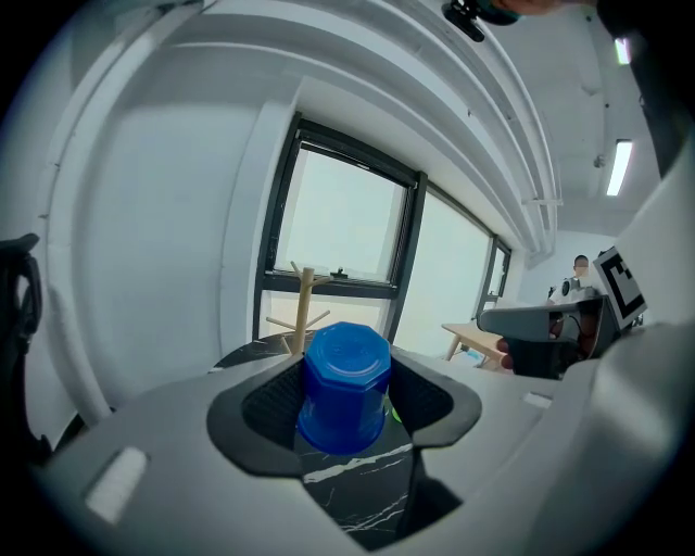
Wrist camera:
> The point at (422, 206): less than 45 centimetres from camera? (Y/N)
N
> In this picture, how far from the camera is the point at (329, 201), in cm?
Approx. 91.4 centimetres
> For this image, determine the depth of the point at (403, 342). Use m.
Approx. 1.385 metres
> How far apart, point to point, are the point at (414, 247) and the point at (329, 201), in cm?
Approx. 65.2 centimetres
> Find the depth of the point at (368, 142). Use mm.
Approx. 856 millimetres
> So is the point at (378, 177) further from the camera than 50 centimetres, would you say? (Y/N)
Y
